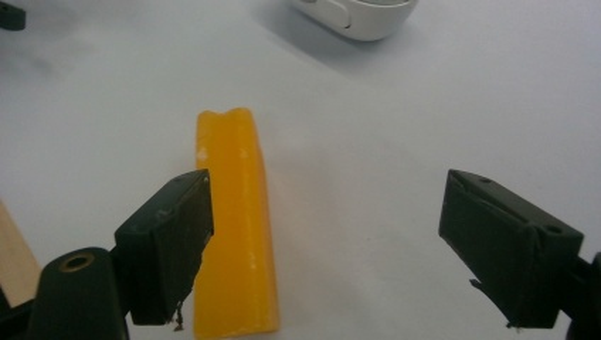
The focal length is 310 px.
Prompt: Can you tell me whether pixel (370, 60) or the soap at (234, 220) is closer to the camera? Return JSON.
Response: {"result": "soap at (234, 220)"}

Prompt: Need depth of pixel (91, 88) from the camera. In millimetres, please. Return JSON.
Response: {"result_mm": 261}

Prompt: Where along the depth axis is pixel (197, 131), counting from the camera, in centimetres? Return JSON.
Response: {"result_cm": 15.5}

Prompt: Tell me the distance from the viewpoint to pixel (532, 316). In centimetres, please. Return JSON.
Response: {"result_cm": 6.5}

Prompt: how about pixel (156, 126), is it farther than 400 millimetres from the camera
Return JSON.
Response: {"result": false}

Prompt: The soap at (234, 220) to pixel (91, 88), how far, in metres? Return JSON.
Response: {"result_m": 0.216}

